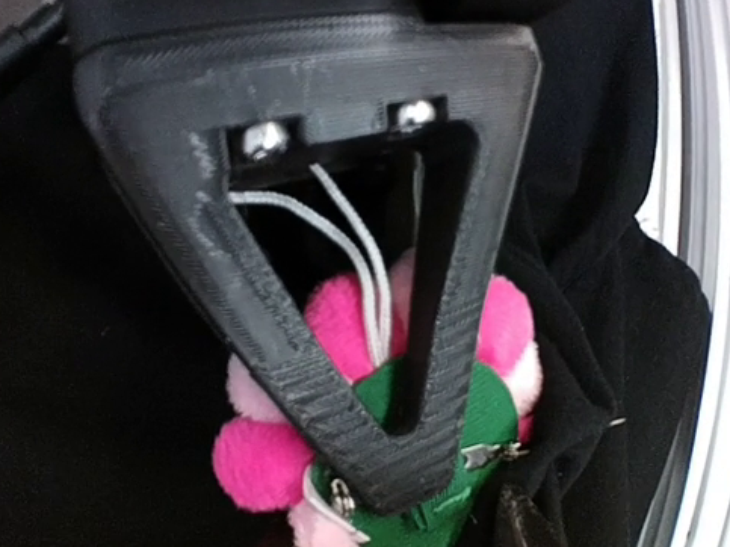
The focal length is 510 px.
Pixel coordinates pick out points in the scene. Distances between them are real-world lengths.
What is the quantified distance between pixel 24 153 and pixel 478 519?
15.5 cm

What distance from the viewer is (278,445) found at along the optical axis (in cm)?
7.6

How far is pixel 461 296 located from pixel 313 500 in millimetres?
39

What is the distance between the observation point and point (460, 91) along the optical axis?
65 millimetres

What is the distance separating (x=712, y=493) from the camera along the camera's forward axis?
188mm

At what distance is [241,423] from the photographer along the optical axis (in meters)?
0.08

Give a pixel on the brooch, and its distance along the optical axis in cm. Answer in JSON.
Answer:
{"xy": [496, 410], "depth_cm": 9.0}

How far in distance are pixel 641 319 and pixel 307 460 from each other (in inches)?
6.07

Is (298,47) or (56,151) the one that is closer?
(298,47)

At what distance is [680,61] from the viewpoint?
0.21 meters

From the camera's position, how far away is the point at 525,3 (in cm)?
6.1

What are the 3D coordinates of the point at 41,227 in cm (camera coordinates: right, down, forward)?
(-9.5, -1.2, 13.1)

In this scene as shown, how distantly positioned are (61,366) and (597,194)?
0.18m

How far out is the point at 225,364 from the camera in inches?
5.58

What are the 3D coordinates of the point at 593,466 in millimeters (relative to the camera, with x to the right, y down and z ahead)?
(77, 67, 156)

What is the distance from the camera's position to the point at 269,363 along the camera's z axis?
2.55 inches

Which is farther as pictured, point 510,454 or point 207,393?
point 207,393
